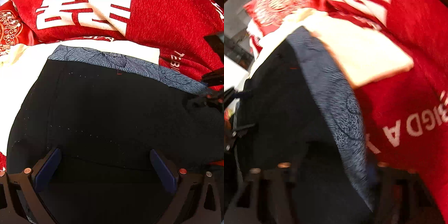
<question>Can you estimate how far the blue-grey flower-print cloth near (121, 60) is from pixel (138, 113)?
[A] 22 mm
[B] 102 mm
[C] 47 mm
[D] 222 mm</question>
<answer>B</answer>
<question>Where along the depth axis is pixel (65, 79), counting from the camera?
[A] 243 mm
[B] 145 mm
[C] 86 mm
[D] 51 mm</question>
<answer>B</answer>
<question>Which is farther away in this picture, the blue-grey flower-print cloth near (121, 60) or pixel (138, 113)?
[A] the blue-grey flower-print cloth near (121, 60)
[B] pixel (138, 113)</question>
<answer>A</answer>
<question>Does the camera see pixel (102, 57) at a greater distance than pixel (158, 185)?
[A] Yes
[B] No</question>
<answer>A</answer>
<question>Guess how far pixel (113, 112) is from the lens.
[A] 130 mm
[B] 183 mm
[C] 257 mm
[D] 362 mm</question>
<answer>A</answer>
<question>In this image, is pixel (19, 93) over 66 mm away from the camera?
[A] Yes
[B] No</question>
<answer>A</answer>
